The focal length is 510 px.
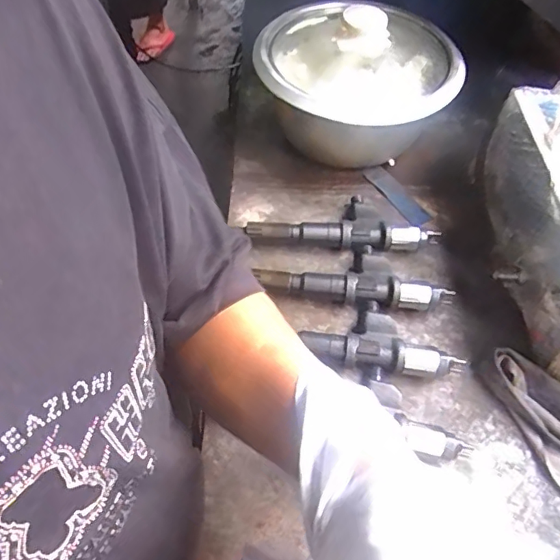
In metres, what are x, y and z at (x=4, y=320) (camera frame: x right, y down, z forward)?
(-0.091, 0.014, 0.165)

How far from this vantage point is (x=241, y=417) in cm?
30.2

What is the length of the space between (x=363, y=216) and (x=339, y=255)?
0.05 metres

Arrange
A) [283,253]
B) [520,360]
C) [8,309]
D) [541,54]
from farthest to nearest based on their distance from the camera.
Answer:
[541,54]
[283,253]
[520,360]
[8,309]

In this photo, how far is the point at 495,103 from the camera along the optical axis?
0.64 meters

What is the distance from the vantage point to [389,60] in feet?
1.90

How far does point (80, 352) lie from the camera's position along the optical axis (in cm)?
19.0

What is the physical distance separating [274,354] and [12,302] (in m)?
0.15

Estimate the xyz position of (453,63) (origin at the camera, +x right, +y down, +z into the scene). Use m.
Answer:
(0.182, -0.227, 0.537)

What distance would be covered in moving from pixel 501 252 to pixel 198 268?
33.0cm

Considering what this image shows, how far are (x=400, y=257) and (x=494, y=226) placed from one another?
107 millimetres

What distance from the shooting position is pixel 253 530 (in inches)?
14.56

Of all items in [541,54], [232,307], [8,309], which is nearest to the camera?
[8,309]

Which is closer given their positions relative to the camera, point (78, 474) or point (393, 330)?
point (78, 474)

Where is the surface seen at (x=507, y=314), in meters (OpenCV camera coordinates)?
(0.215, 0.033, 0.481)

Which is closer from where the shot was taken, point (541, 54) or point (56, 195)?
point (56, 195)

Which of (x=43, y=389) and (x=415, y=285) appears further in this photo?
(x=415, y=285)

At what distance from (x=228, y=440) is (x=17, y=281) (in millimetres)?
276

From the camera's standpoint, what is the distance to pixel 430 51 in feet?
1.88

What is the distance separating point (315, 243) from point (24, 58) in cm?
35.5

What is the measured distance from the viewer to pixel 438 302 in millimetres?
473

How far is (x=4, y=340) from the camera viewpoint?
16.5 centimetres

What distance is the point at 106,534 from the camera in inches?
8.89
